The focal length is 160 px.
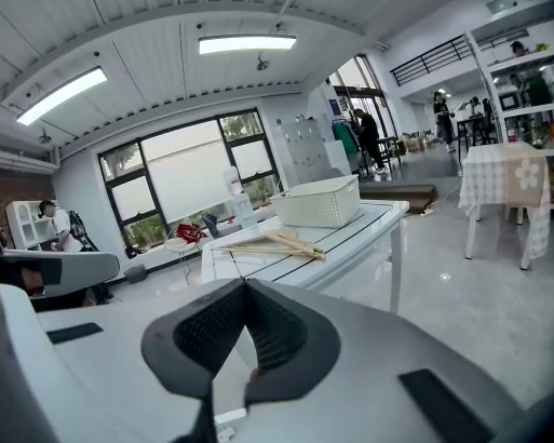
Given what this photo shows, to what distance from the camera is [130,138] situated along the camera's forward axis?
6.933 ft

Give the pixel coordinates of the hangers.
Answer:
[272,242]

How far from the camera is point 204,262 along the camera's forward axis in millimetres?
636

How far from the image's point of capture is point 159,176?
8.526ft

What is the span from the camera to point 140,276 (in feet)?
7.550

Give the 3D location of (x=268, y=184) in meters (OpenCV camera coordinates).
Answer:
(-0.184, -0.836, 3.616)

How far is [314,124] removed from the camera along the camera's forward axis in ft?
9.918

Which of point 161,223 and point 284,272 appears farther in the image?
point 161,223

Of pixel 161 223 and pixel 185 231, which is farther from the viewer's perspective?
pixel 161 223

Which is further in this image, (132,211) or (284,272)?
(132,211)

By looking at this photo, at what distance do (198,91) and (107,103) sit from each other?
1575 millimetres

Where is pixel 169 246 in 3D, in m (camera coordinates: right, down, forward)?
(-1.439, 0.386, 1.927)

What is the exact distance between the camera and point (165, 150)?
2563 millimetres

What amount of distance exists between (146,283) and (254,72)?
422.0 cm

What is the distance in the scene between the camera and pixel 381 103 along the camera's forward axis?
4.130 m

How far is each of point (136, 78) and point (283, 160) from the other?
2.875 meters

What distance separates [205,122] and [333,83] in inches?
145.12

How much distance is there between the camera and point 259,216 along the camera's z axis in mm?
3077
